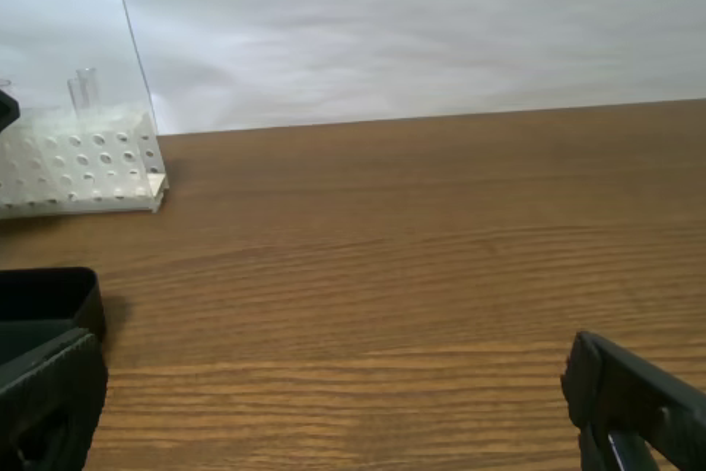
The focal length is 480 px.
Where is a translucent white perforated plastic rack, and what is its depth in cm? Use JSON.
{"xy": [70, 164], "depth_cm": 44.7}
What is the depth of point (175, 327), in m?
0.345
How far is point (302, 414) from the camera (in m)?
0.279
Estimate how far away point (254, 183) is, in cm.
51.3
